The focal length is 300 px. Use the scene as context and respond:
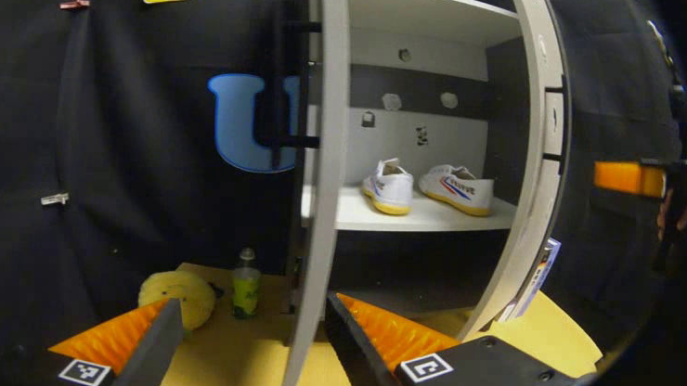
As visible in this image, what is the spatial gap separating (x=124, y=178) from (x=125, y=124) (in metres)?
0.19

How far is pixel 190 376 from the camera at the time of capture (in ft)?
1.27

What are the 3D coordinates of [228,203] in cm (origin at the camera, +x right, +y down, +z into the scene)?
(-31.8, 3.8, 78.7)

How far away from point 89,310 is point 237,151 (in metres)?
0.90

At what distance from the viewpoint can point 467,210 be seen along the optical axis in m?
0.53

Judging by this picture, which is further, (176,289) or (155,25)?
(155,25)

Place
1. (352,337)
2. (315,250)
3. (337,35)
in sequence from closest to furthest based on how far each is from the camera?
(352,337), (337,35), (315,250)

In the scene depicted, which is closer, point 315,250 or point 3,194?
point 315,250

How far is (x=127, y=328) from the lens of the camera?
0.302 ft

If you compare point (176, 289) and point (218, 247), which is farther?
point (218, 247)

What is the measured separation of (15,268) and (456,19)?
131.2 cm

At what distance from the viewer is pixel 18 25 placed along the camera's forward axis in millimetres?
260

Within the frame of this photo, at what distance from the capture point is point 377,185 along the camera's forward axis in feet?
1.80

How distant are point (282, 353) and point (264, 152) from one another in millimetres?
570

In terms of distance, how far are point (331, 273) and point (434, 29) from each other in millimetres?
671

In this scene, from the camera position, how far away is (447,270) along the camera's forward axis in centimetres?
66.1

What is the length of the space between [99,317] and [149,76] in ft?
3.46

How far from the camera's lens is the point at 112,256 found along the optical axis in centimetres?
73.9

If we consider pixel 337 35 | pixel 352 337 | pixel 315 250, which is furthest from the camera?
pixel 315 250

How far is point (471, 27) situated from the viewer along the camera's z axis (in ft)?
1.77

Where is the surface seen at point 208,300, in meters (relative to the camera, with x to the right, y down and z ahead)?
(-0.271, 0.274, 0.558)

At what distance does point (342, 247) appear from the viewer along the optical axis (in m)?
0.75

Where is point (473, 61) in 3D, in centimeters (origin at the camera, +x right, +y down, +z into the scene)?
(38.3, -37.1, 68.1)
